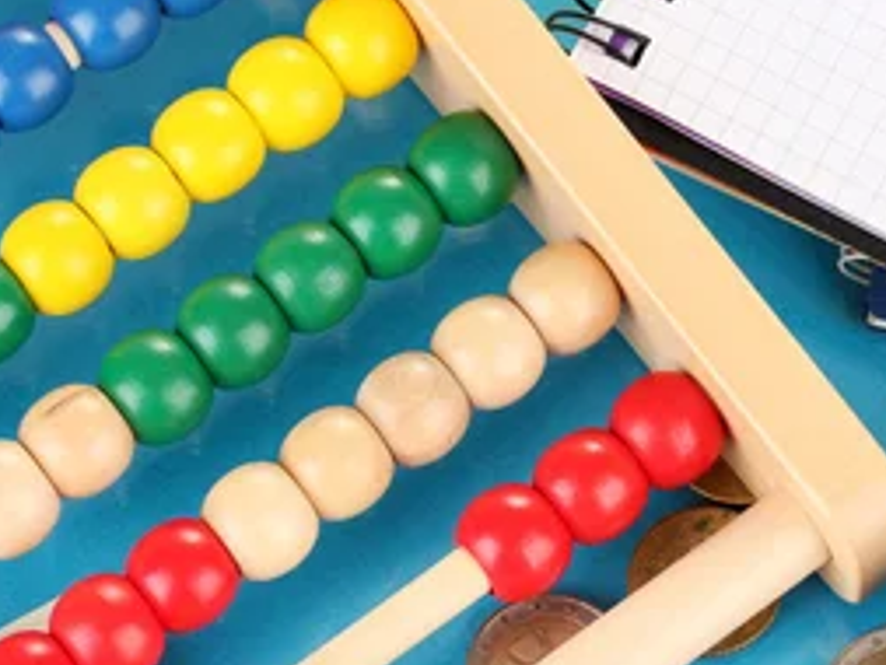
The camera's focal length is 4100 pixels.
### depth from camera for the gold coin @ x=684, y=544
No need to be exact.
25 inches

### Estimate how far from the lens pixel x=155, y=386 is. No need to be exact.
24 inches

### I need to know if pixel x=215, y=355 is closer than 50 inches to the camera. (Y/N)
Y

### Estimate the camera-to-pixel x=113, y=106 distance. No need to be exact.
26 inches

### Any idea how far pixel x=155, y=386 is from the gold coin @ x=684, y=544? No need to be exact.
3 inches

